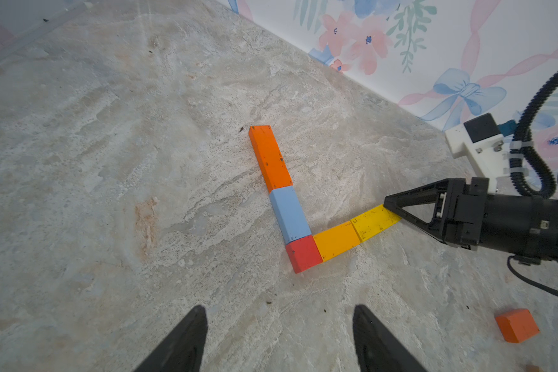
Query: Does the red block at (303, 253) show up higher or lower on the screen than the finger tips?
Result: higher
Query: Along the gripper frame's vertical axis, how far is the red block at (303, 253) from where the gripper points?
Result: down by 6.9 cm
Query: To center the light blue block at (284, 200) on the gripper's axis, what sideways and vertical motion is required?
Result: right by 0.4 cm, down by 3.1 cm
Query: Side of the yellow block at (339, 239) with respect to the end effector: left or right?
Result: right
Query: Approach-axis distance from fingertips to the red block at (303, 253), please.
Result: 11.4 cm
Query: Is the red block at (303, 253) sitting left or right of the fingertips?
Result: right
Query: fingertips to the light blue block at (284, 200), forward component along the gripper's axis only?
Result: 15.4 cm
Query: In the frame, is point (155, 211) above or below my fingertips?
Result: above
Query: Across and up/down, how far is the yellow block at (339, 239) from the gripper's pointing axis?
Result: right by 6.9 cm, down by 7.1 cm
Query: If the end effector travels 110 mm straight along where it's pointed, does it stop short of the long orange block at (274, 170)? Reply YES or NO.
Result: YES
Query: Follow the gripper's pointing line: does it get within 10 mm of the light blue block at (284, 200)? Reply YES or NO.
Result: NO
